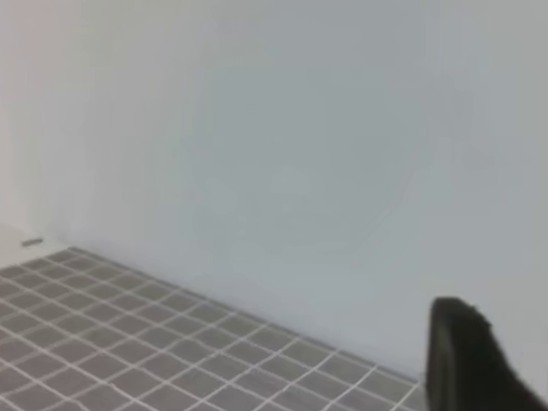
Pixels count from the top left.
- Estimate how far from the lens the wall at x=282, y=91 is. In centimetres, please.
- approximately 68.8 cm
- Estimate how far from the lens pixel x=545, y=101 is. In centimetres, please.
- approximately 53.8 cm
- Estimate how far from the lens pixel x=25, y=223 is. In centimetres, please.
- approximately 104.0 cm
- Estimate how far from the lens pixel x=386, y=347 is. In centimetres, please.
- approximately 68.8 cm
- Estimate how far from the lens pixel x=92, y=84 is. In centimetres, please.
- approximately 86.6 cm
